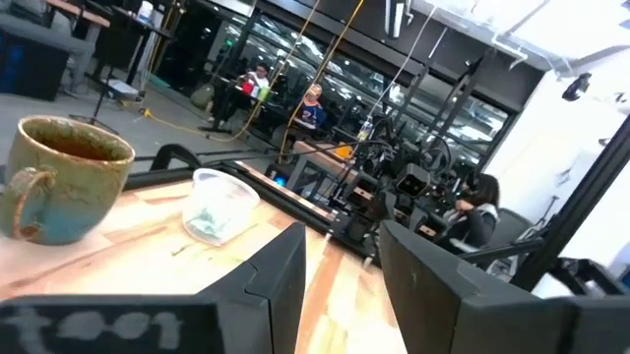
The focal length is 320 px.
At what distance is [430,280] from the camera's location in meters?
0.070

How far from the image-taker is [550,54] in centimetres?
386.1

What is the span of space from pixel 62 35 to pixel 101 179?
349.8cm

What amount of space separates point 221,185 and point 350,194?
0.732 feet

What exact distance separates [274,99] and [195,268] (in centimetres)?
432.5

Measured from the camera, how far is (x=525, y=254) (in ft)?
2.290

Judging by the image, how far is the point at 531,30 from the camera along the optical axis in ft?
12.424

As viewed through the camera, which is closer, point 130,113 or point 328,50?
point 130,113

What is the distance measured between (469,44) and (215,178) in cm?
468.0

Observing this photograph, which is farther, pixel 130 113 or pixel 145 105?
pixel 145 105

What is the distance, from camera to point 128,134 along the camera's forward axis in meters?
3.022

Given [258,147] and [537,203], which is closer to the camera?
[537,203]

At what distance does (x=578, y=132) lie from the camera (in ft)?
11.753

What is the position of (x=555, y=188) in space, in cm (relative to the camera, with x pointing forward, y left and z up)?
(361.7, -273.5, -9.7)

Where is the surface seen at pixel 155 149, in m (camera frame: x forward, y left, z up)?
(2.999, 1.533, 0.283)

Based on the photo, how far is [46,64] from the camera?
2771 mm

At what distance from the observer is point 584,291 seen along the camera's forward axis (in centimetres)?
76.7
